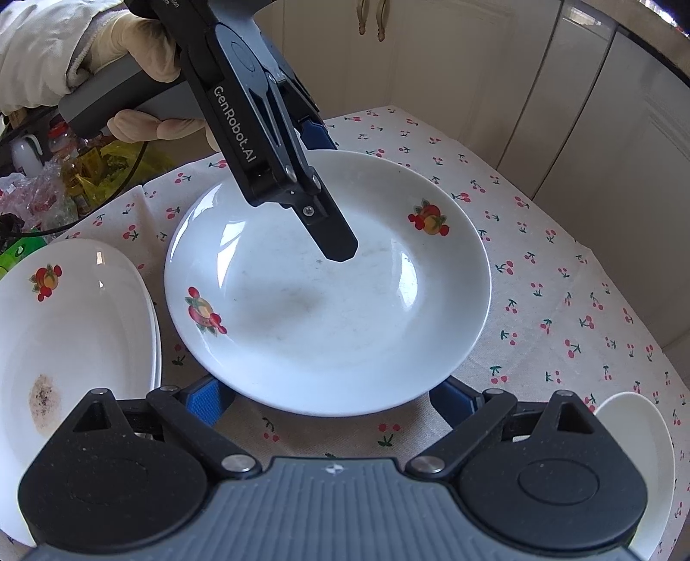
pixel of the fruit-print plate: 328,281
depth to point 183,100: 13.9 cm.
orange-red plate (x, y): No orange-red plate in this image.
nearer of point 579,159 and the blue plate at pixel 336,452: Not in view.
